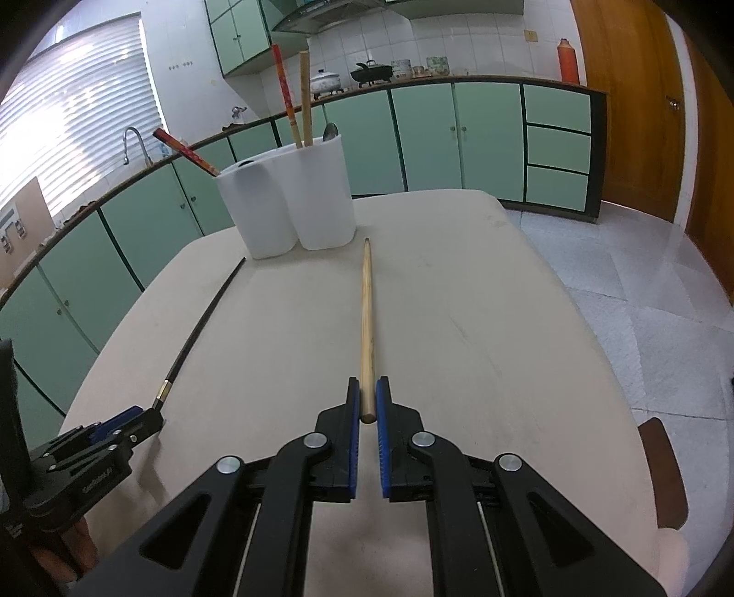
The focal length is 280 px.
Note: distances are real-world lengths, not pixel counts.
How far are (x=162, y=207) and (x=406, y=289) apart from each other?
1.544 meters

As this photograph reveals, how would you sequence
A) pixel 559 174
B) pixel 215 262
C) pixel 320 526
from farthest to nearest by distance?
pixel 559 174 > pixel 215 262 > pixel 320 526

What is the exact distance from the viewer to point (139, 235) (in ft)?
3.500

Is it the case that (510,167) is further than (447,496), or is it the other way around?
(510,167)

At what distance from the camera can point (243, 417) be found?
0.167m

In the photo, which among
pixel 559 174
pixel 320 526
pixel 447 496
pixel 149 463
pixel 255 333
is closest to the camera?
pixel 447 496

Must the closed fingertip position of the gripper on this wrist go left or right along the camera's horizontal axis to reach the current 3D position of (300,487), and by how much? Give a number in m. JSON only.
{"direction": "left", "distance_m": 0.018}

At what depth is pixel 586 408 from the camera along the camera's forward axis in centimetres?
12.0

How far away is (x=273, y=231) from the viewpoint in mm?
309

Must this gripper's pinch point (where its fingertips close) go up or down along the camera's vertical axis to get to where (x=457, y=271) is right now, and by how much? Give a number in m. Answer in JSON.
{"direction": "up", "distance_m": 0.073}

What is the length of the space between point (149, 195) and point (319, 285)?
146.5 centimetres

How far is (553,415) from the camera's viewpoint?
0.126 metres

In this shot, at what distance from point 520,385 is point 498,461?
9.8cm

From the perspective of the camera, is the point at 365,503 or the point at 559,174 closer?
the point at 365,503

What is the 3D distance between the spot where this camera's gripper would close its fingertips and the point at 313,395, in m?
0.058

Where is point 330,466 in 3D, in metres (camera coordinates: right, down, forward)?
(-0.010, 0.043, 0.070)

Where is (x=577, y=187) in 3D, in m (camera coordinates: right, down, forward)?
(1.128, -0.674, 1.087)

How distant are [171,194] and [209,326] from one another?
1435 millimetres

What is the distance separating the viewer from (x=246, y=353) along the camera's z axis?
0.212 m

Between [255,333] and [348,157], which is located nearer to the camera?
[255,333]

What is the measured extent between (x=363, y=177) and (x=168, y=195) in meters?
1.221

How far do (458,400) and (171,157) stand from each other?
1707mm

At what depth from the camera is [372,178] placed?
1.696 meters

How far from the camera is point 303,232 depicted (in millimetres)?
308

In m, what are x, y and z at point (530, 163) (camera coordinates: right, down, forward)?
(0.865, -0.791, 1.155)

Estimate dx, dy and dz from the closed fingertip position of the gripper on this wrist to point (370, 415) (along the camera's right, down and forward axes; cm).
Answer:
(0.0, 0.5, -2.0)

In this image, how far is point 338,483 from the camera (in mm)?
63
